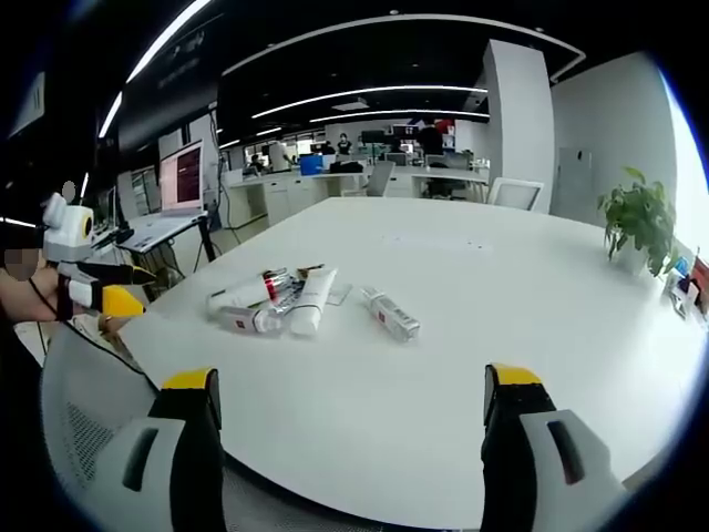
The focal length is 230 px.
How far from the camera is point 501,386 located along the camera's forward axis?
0.08 m

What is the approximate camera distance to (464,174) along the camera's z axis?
8.184ft

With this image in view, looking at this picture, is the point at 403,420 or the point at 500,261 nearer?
the point at 403,420

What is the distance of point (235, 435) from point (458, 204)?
1.13 m

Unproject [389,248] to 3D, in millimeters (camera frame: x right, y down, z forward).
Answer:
(95, -44, 586)

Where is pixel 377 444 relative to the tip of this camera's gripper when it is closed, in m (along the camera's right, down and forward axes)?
(0.014, 0.119, 0.051)

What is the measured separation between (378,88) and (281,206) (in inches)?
145.52

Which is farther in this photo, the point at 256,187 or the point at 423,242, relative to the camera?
the point at 256,187

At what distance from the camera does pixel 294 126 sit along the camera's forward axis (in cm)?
535.6

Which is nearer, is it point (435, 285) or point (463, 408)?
point (463, 408)

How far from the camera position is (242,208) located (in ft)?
11.45

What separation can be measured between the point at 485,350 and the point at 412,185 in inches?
94.51

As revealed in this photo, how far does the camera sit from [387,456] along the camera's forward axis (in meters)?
0.17

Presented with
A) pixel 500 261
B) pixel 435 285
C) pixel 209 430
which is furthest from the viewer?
pixel 500 261

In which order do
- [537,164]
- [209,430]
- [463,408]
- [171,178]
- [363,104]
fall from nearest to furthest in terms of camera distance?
[209,430] → [463,408] → [171,178] → [537,164] → [363,104]

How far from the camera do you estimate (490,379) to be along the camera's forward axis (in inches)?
3.42

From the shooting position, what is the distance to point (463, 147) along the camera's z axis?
535.9 centimetres

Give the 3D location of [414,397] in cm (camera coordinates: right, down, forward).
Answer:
(7.1, 14.6, 22.5)

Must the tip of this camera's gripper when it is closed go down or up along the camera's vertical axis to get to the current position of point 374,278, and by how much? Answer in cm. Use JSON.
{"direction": "up", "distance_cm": 3.1}

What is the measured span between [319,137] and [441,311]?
6.50 meters

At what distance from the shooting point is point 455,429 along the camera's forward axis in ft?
0.59

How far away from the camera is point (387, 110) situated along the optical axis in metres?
5.34

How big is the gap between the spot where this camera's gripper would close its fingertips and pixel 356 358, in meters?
0.17

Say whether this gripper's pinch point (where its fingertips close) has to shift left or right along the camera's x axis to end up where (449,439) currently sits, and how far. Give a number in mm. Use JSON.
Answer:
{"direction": "right", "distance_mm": 86}

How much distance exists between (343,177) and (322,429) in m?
3.03

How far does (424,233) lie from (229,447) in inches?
26.67

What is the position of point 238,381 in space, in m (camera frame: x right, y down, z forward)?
(-0.147, 0.151, 0.253)
